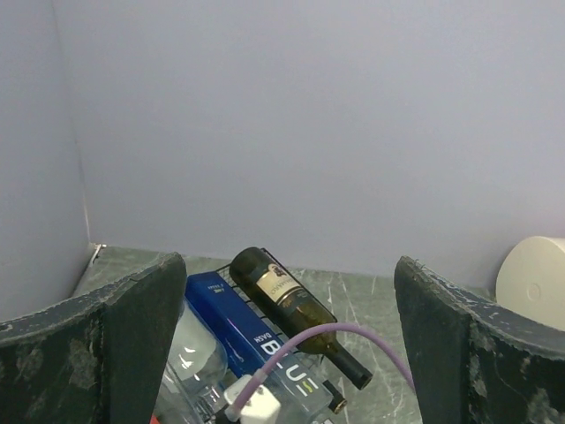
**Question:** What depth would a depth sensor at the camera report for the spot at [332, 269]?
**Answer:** ~921 mm

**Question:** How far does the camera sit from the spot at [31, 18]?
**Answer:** ~536 mm

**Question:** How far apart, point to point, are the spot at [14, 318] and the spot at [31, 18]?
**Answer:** ~427 mm

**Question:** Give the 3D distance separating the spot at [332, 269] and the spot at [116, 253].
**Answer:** ~493 mm

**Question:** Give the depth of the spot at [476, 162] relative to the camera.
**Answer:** ~746 mm

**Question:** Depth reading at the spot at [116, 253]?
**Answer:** ~857 mm

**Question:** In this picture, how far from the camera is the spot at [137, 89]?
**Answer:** ~667 mm

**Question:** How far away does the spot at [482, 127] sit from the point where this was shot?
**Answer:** ~701 mm

